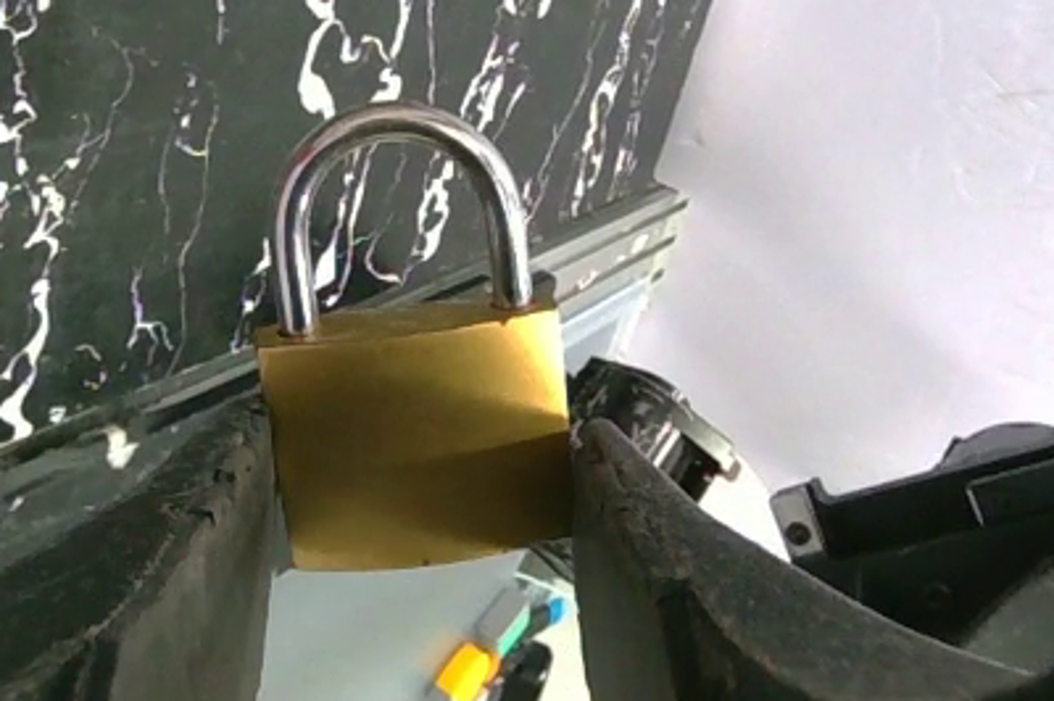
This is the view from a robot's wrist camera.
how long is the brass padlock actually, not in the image approx. 0.057 meters
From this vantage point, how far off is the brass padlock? approx. 0.135 meters
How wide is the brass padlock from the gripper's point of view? approx. 0.035 meters
